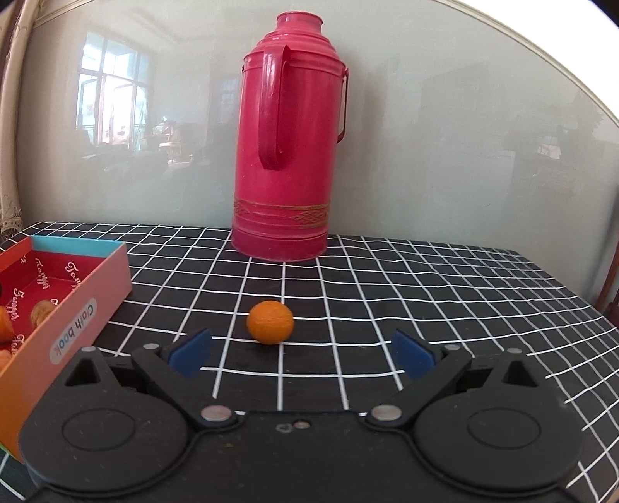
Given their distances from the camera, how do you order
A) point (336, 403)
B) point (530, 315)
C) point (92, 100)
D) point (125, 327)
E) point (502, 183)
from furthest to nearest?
point (502, 183), point (92, 100), point (530, 315), point (125, 327), point (336, 403)

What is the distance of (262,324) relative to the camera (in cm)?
22.3

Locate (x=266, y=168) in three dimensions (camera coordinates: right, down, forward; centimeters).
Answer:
(-4.4, -11.4, 33.7)

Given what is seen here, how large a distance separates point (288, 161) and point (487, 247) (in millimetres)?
506

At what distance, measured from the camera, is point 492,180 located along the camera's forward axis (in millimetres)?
505

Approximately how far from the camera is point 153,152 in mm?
449

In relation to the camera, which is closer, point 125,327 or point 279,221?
point 125,327

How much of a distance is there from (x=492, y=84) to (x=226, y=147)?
56.1cm

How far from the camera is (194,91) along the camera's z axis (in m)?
0.414

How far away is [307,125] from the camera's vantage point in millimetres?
323

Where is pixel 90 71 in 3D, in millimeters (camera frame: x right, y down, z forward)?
(-428, -385, 363)

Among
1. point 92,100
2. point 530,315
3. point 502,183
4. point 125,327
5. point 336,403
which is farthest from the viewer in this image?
point 502,183

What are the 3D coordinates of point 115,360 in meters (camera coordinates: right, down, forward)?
(-0.060, 0.032, 0.075)

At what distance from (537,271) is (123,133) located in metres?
0.868

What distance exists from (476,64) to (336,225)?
1.526 ft

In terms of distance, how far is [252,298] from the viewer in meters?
0.299

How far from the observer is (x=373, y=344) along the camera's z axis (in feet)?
0.800

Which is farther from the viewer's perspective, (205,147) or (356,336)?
(205,147)

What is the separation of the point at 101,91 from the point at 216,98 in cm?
25.5

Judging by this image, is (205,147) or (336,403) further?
(205,147)

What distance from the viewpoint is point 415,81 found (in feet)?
1.394

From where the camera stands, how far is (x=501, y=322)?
285mm

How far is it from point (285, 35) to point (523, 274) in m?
0.563
